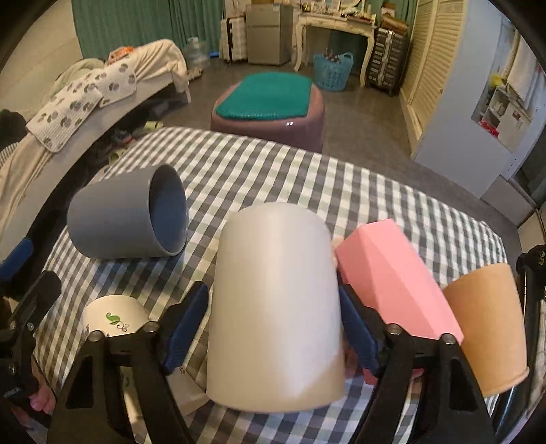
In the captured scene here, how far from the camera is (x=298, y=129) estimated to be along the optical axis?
35.7 cm

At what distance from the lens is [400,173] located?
0.952 meters

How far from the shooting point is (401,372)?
0.154 ft

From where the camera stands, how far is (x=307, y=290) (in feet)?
0.278

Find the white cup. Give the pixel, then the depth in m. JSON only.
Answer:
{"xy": [276, 307], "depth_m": 0.079}

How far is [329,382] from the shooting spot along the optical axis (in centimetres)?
6.5

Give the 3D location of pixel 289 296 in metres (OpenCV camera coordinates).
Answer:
(0.007, 0.027, 0.081)

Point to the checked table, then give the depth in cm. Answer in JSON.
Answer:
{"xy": [392, 205], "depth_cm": 18.4}

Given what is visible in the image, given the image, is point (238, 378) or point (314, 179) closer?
point (238, 378)

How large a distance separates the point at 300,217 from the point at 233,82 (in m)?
2.000

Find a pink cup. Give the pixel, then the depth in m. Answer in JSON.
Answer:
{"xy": [392, 279], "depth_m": 0.097}

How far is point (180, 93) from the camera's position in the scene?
1.253 m

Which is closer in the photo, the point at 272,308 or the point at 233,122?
the point at 272,308

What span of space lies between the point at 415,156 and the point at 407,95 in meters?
0.877

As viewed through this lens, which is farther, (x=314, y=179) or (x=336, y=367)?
(x=314, y=179)

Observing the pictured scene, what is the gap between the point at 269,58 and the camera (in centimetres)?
179.0

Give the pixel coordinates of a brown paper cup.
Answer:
(488, 327)

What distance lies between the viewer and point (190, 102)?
136.3 cm

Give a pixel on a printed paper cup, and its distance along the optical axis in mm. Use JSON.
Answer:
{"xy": [112, 317], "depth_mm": 87}

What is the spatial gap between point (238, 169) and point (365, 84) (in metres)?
2.172

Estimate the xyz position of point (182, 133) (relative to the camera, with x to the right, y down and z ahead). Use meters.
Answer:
(-0.128, -0.136, 0.255)

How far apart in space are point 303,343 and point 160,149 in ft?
0.910
